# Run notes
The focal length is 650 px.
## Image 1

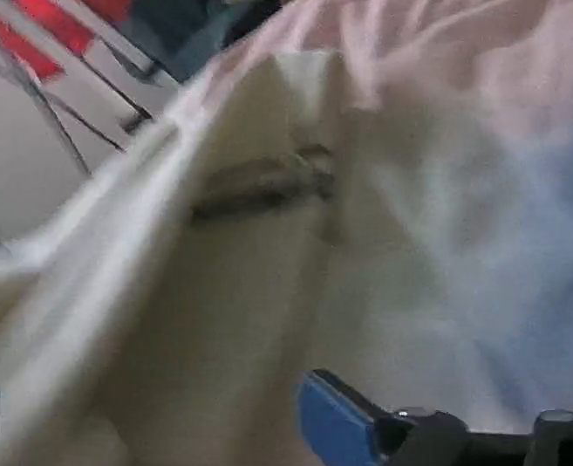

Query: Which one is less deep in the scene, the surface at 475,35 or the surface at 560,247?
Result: the surface at 560,247
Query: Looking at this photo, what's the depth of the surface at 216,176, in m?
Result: 0.41 meters
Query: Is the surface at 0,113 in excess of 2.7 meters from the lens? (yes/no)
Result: no
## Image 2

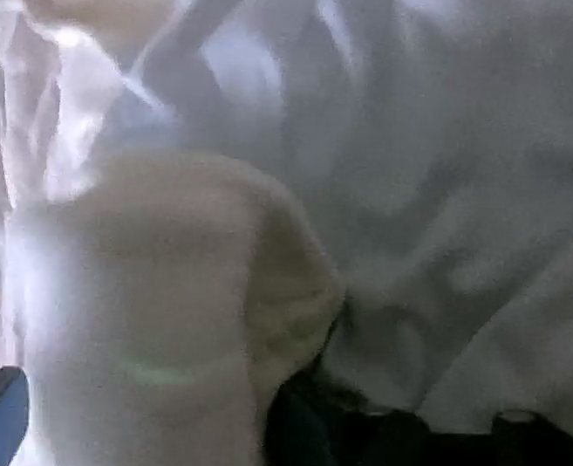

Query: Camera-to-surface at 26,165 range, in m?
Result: 0.39 meters
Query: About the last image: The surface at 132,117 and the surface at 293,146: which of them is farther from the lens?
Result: the surface at 132,117
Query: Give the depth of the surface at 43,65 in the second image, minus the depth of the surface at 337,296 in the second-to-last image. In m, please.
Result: 0.08 meters
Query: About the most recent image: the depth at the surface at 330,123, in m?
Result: 0.19 meters
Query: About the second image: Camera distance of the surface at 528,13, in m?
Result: 0.14 meters
